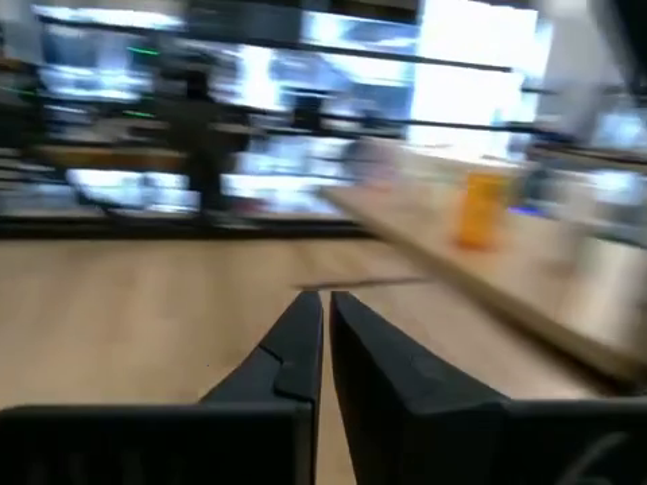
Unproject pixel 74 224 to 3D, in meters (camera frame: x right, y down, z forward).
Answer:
(-0.404, -0.030, 0.677)

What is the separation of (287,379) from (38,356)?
0.40m

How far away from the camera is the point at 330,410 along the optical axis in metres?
0.35

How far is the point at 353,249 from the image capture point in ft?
2.39

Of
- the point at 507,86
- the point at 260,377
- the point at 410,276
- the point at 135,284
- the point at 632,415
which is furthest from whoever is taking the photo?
the point at 507,86

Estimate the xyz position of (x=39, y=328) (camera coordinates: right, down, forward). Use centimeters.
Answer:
(-27.8, 8.4, 40.6)

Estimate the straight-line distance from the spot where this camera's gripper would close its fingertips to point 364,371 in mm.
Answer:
32

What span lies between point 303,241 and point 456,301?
272 millimetres

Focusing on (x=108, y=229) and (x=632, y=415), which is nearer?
(x=632, y=415)

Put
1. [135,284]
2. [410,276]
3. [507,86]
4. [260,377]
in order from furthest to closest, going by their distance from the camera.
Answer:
1. [507,86]
2. [410,276]
3. [135,284]
4. [260,377]

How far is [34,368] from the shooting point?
0.35m

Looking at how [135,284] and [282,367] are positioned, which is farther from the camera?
[135,284]

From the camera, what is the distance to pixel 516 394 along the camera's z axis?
0.40m

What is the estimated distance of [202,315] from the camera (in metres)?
0.47

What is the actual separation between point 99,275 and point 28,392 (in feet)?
0.74

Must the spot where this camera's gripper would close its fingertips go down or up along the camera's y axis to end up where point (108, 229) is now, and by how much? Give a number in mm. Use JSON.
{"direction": "up", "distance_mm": 39}

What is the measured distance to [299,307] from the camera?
94mm

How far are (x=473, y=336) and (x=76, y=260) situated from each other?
510 millimetres

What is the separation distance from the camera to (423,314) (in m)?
0.53

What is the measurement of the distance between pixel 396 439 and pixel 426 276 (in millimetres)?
597

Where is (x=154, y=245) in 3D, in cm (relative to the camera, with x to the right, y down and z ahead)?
(-25.7, 0.5, 64.4)

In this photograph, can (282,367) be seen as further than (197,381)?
No

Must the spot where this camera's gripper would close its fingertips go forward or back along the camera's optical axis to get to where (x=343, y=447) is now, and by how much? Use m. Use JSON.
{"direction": "forward", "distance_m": 0.208}

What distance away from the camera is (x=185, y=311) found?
47.2cm

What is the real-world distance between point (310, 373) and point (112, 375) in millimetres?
352

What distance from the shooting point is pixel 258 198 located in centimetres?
80.1

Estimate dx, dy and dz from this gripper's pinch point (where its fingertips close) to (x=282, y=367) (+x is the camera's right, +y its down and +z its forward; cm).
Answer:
(-0.9, 0.2, -4.3)
